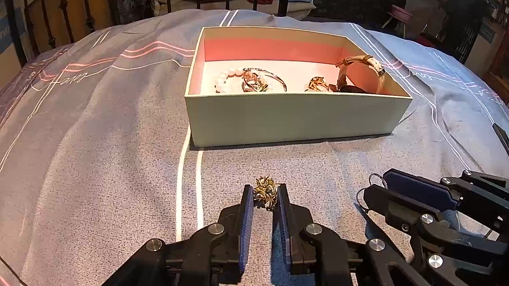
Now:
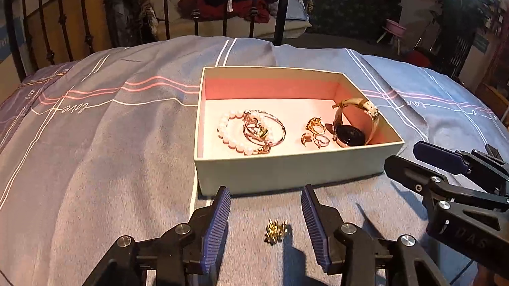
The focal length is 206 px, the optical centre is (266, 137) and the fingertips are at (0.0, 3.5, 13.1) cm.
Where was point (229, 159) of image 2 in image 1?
[223, 96]
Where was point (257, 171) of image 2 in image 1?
[253, 113]
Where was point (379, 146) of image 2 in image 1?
[387, 97]
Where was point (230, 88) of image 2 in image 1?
[230, 49]
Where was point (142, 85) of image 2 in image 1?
[141, 51]
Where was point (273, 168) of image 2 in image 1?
[271, 110]
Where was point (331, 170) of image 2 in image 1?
[336, 120]
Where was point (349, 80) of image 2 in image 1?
[352, 43]
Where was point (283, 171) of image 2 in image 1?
[283, 116]
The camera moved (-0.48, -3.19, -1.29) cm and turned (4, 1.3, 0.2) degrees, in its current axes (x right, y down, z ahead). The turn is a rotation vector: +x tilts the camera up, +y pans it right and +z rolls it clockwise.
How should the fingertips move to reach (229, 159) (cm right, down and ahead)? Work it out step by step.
Same point in image 1: (223, 96)
Lens distortion: small
Corrected for the turn = (223, 96) rotated by (-4, -1.3, -0.2) degrees = (218, 111)
Shift in y = 111 - 159 = -48 px
Pixels from centre = 111 - 137 = -26 px
Depth = (focal length * move down - pixels from centre * move ahead) / shift = (206 * (-3.19) - (-26) * (-1.29)) / (-48) = (-657.14 - 33.54) / (-48) = -690.68 / (-48) = 14.4 cm
Right of the camera = (x - centre x) * depth / focal length = (229 - 266) * 14.4 / 206 = -2.6 cm
Down from the camera = (y - centre y) * depth / focal length = (159 - 137) * 14.4 / 206 = 1.5 cm
From the fingertips = (right, down, depth) - fingertips = (-2.6, 1.5, 14.4) - (0.0, 3.5, 13.1) = (-2.6, -2.0, 1.3) cm
Between the fingers? no
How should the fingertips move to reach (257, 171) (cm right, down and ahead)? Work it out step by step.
Same point in image 1: (253, 113)
Lens distortion: small
Corrected for the turn = (253, 113) rotated by (-4, -1.3, -0.2) degrees = (248, 128)
Shift in y = 128 - 171 = -43 px
Pixels from centre = 128 - 137 = -9 px
Depth = (focal length * move down - pixels from centre * move ahead) / shift = (206 * (-3.19) - (-9) * (-1.29)) / (-43) = (-657.14 - 11.61) / (-43) = -668.75 / (-43) = 15.6 cm
Right of the camera = (x - centre x) * depth / focal length = (257 - 266) * 15.6 / 206 = -0.7 cm
Down from the camera = (y - centre y) * depth / focal length = (171 - 137) * 15.6 / 206 = 2.6 cm
From the fingertips = (right, down, depth) - fingertips = (-0.7, 2.6, 15.6) - (0.0, 3.5, 13.1) = (-0.7, -0.9, 2.5) cm
Between the fingers? no
